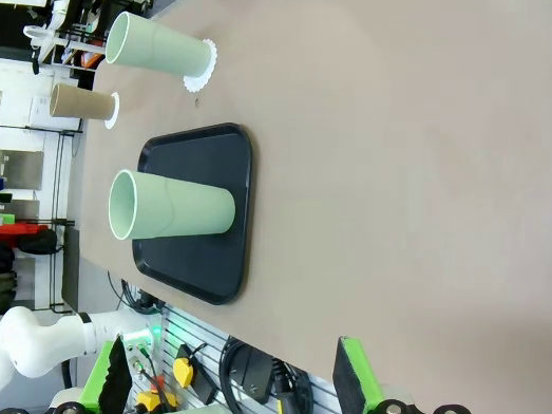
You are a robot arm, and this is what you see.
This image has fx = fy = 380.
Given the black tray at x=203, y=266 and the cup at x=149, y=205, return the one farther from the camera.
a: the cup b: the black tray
b
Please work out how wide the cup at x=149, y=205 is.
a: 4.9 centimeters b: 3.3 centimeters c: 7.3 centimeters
c
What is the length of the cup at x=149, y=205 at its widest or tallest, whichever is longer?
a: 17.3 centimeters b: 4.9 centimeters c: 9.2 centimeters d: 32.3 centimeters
a
